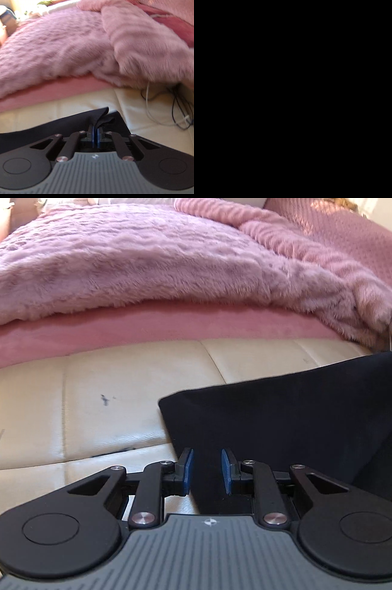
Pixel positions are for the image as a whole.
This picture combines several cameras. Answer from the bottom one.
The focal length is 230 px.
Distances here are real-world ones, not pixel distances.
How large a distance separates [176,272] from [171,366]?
171mm

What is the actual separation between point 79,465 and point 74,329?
218mm

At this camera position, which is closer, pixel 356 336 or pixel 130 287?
pixel 130 287

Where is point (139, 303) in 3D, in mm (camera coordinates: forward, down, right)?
(352, -153, -97)

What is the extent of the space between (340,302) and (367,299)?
7.7cm

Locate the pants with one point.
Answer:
(300,421)

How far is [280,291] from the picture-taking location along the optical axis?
42.4 cm

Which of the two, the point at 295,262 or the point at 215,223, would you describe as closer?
the point at 295,262

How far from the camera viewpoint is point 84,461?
198 mm

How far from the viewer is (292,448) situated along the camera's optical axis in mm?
206

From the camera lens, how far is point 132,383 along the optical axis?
271 millimetres

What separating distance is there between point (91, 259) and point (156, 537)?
374 millimetres

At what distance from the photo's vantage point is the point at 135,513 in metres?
0.061

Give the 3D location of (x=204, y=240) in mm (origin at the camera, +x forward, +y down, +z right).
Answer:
(586, -483, 18)

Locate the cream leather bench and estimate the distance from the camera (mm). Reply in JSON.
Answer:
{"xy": [88, 394], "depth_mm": 249}

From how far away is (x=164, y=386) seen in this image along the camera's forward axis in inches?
10.84

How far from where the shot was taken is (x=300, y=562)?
3.9 cm

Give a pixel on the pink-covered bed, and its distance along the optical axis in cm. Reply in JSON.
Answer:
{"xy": [148, 273], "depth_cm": 32.4}

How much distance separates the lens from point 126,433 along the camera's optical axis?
227mm

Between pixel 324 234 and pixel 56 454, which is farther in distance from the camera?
pixel 324 234
